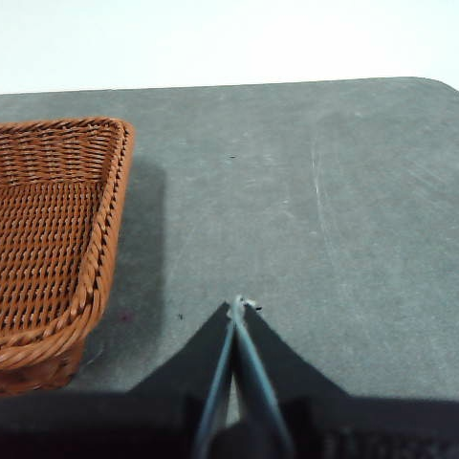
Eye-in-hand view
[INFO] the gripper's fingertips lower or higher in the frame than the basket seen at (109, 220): lower
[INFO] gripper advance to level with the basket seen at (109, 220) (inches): 5.2
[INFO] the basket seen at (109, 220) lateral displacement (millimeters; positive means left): 79
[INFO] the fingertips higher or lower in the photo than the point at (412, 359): higher
